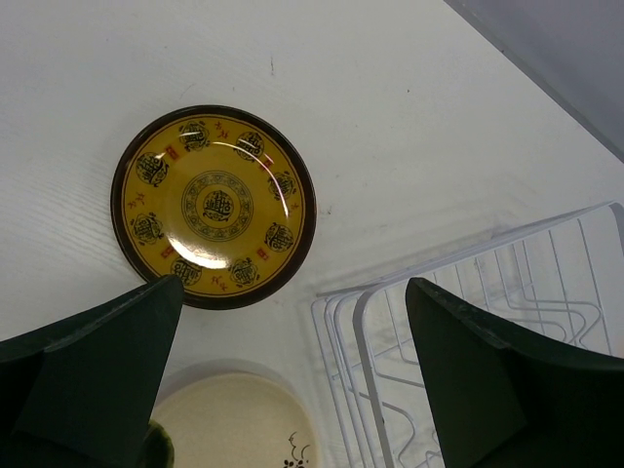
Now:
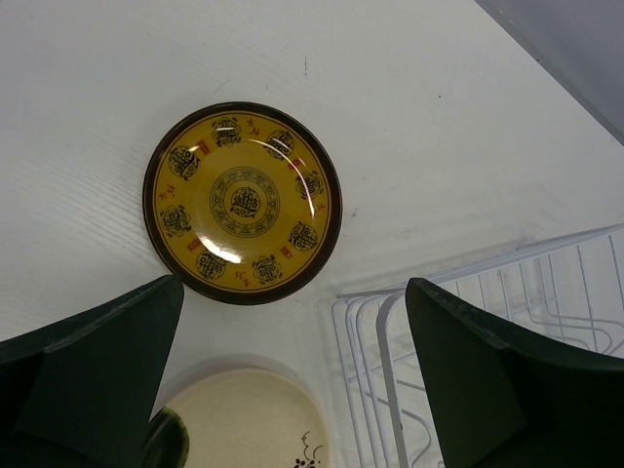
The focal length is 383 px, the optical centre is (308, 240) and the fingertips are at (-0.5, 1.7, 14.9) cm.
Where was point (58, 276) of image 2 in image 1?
[26, 292]
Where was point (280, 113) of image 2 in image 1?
[248, 115]
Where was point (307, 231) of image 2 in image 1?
[283, 232]
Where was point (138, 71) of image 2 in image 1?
[99, 78]
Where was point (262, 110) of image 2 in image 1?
[230, 113]
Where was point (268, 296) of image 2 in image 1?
[246, 299]
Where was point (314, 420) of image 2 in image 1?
[300, 420]
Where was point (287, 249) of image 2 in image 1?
[263, 250]
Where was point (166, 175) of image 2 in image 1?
[134, 183]
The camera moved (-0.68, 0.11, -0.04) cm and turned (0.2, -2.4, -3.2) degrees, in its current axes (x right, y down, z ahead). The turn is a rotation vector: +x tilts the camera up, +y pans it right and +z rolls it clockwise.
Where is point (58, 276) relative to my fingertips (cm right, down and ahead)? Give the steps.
In image 1: (26, 292)
Lens distortion: small, but the parallax is too slight for a reliable depth
Depth ≈ 24.4 cm
Right of the camera ≈ -16.2 cm
Down from the camera ≈ 2.3 cm
Offset = (right, down, depth) − fingertips = (-16.2, 2.3, 24.4) − (-0.5, 1.7, 14.9) = (-15.7, 0.6, 9.5) cm
Between the fingers? no
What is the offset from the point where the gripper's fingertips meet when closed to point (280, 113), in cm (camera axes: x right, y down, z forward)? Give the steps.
In image 1: (248, 115)
Lens distortion: small
With the camera's turn undone = (248, 115) rotated by (-0.2, 2.4, 3.2) degrees = (271, 114)
Parallax in x = 271 − 280 = -9 px, too small to triangulate
Depth ≈ 29.3 cm
Right of the camera = (x − centre x) × depth ÷ focal length = (280 − 308) × 29.3 ÷ 383 = -2.1 cm
Down from the camera = (y − centre y) × depth ÷ focal length = (113 − 240) × 29.3 ÷ 383 = -9.7 cm
Offset = (right, down, depth) − fingertips = (-2.1, -9.7, 29.3) − (-0.5, 1.7, 14.9) = (-1.6, -11.4, 14.4) cm
Between the fingers? no
